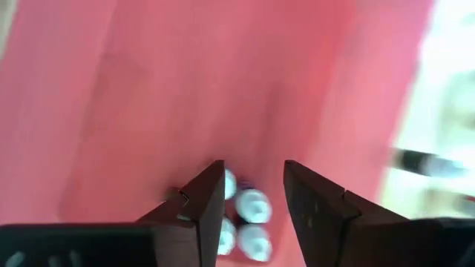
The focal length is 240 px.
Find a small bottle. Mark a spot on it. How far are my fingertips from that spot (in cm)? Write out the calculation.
Where the fingertips would meet: at (260, 175), depth ≈ 10.9 cm
Small bottle: at (254, 244), depth ≈ 14.5 cm
Ahead = object depth − fingertip depth = 14.5 − 10.9 = 3.6 cm
Right of the fingertips ≈ 0.0 cm
Down from the fingertips ≈ 4.8 cm
Straight-line distance = √(ahead² + right² + down²) = √(3.6² + 0.0² + 4.8²) = 6.0 cm
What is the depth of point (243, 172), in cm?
18.5
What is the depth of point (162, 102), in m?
0.169
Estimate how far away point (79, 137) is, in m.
0.160
